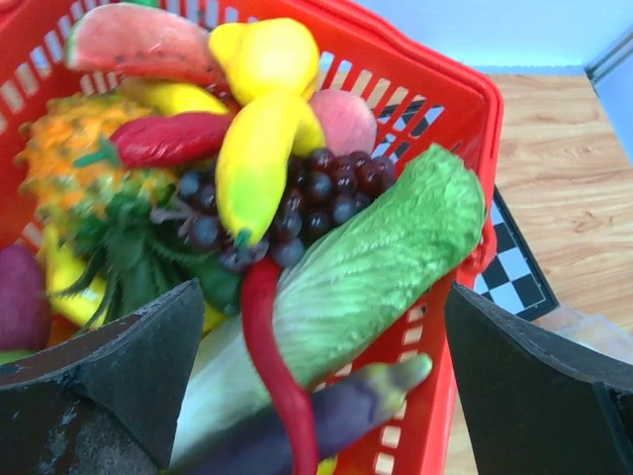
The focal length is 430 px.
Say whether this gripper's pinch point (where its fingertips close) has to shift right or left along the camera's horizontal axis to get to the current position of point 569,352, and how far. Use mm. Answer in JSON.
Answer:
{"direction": "right", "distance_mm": 50}

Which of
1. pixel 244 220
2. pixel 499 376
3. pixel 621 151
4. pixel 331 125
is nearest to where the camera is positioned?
pixel 499 376

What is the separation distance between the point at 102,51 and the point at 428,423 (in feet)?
0.937

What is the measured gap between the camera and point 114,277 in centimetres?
24.9

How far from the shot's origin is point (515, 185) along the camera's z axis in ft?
2.017

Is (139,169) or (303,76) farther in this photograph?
(303,76)

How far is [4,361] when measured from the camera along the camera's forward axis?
0.242 m

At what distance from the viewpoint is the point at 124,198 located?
257mm

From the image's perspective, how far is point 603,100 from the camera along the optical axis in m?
0.795

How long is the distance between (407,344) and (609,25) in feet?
2.393

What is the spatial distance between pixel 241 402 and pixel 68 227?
0.151 m

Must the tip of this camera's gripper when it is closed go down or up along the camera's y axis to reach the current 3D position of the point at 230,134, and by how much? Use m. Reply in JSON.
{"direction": "up", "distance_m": 0.071}

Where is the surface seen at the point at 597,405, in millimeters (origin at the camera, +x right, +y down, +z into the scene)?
(44, 26, 65)

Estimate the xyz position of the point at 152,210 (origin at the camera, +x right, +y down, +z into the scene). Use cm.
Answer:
(-10.1, -1.7, 26.7)

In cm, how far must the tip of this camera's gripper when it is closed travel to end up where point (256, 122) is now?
11.1

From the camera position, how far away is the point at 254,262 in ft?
0.867

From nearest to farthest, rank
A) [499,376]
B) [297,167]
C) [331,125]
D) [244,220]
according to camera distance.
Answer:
[499,376], [244,220], [297,167], [331,125]

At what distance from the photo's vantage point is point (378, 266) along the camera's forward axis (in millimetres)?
247

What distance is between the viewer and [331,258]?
0.258m

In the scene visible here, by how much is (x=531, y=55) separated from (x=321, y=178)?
632 millimetres

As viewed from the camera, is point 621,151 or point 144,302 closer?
point 144,302

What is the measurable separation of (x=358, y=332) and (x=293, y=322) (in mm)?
41

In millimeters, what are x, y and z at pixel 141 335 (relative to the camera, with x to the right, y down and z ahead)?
(-40, 23, 99)

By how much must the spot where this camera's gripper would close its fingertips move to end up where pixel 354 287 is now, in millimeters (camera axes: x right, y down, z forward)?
(20, 11, 103)

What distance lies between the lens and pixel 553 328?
0.523 meters

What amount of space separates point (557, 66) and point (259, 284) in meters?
0.752

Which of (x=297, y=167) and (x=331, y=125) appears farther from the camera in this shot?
(x=331, y=125)
